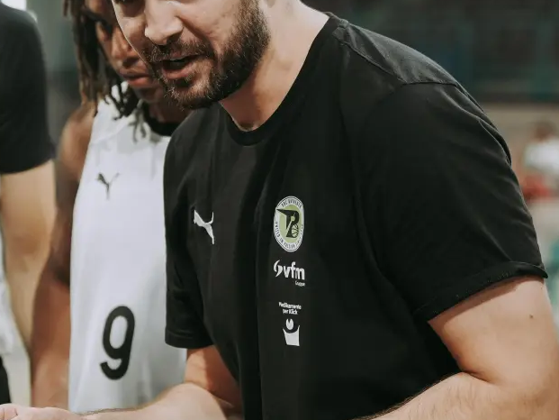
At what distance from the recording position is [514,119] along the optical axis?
18.0 meters

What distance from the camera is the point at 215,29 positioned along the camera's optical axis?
2128 millimetres

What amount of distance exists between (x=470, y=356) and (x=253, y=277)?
1.36ft

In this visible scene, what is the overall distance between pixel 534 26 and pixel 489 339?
52.8ft

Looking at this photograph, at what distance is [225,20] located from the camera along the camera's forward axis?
7.01 feet

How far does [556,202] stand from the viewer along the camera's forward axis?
643 inches

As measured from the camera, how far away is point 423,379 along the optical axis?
2.11m

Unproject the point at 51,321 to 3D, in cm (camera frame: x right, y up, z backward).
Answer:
(-53, -26, -334)

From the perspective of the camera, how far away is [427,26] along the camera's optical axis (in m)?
18.4

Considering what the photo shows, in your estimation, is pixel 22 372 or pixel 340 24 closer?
pixel 340 24

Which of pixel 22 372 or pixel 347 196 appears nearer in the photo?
pixel 347 196

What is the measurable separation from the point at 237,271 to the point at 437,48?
1605 cm

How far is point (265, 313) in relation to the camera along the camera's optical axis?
2202mm

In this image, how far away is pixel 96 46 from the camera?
317cm

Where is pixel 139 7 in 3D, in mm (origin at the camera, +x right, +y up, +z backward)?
(-211, 304, -2168)

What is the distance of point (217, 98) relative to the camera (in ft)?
7.09

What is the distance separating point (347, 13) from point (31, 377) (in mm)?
17778

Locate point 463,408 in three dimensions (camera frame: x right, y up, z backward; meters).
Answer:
(0.25, -0.27, -1.97)

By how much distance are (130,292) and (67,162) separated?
539mm

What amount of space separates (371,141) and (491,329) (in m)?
0.31
